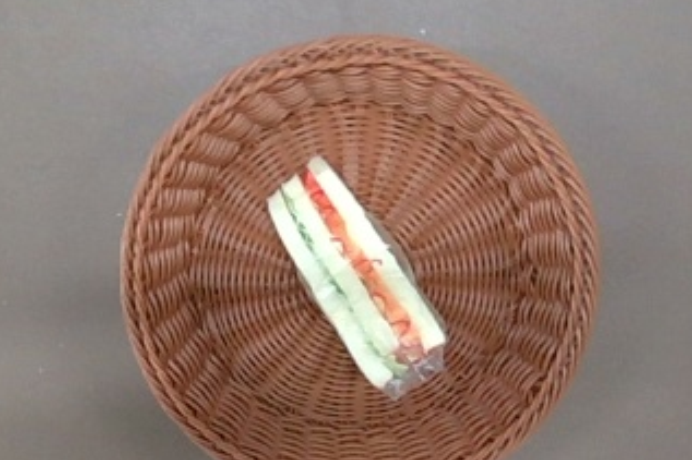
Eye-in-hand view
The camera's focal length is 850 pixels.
Compared to 0.9 inches, is the sandwich near (x=359, y=277) wider? Yes or no?

yes

Compared to 5 inches, is the basket near (x=201, y=354) wider? Yes or no?

yes

